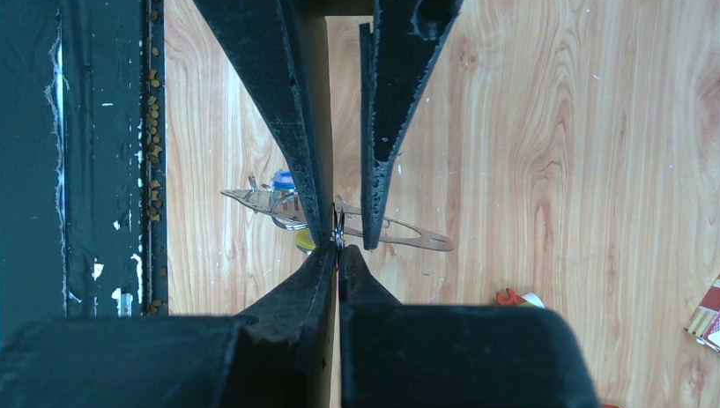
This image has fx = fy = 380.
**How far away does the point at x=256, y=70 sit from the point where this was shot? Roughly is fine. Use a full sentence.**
From the lens, the point at x=256, y=70 is about 81 mm away.

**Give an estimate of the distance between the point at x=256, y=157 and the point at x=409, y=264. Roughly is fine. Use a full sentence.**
From the point at x=256, y=157 to the point at x=409, y=264 it is 176 mm.

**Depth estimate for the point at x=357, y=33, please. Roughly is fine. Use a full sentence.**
The z-distance from the camera to the point at x=357, y=33 is 343 mm.

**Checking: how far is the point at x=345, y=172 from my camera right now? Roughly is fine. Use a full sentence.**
From where the picture was taken, the point at x=345, y=172 is about 352 mm away.

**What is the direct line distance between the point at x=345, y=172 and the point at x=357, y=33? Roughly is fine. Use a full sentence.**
The estimated distance from the point at x=357, y=33 to the point at x=345, y=172 is 126 mm.

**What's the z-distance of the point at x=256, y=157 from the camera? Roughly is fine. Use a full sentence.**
From the viewpoint of this photo, the point at x=256, y=157 is 340 mm away.

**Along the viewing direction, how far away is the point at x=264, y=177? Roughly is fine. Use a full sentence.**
Relative to the camera, the point at x=264, y=177 sits at a depth of 342 mm.

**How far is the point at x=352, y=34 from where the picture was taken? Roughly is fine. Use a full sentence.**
The estimated depth of the point at x=352, y=34 from the camera is 343 mm.

